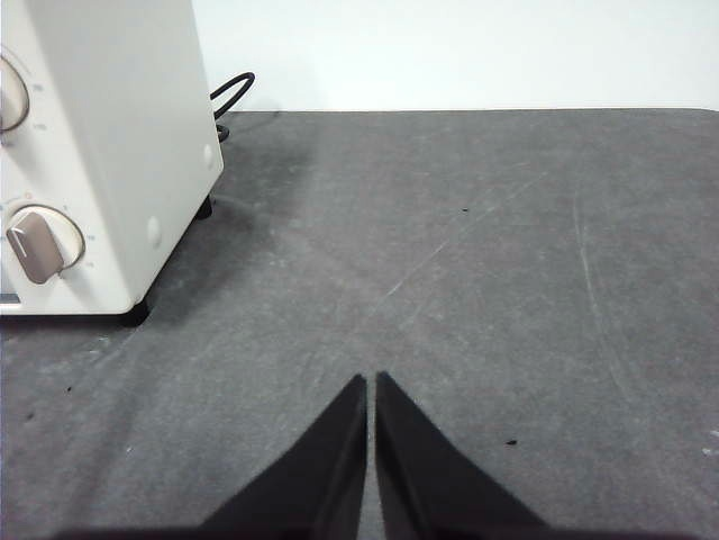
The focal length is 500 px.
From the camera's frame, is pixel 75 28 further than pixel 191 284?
No

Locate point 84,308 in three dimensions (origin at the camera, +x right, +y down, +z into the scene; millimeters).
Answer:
(-159, 23, 285)

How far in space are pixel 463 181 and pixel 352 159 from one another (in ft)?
0.412

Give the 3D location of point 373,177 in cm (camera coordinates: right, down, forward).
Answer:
(0.5, -9.1, 50.2)

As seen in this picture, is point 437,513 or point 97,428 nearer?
point 437,513

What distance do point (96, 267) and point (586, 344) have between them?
10.90 inches

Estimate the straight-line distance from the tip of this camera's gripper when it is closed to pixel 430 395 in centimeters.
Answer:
15.4

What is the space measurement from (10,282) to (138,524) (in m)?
0.155

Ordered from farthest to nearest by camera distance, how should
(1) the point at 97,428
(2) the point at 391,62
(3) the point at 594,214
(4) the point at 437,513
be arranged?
(2) the point at 391,62
(3) the point at 594,214
(1) the point at 97,428
(4) the point at 437,513

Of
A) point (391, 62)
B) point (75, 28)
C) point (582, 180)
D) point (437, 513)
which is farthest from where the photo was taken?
point (391, 62)

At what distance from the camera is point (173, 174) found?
34.0 centimetres

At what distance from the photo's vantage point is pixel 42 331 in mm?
318

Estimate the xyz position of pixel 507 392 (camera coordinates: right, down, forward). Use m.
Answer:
(0.074, 0.066, 0.269)

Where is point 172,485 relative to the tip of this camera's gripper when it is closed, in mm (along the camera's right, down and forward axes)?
(-89, 68, 106)

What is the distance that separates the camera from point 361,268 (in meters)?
0.370

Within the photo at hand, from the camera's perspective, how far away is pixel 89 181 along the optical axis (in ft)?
0.802

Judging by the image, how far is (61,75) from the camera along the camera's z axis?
22.1 cm

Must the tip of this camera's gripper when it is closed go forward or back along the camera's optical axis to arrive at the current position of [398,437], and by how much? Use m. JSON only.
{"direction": "back", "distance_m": 0.034}

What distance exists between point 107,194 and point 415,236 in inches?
8.86

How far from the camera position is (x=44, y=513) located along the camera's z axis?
8.61 inches

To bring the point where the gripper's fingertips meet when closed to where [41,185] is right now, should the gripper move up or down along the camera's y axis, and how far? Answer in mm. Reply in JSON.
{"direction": "up", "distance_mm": 69}

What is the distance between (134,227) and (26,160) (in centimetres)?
6.4

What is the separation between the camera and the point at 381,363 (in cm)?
29.0

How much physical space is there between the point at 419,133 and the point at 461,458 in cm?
56.0

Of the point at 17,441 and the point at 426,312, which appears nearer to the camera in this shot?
the point at 17,441

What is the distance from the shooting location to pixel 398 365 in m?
0.288

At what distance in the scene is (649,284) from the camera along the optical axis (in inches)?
13.65
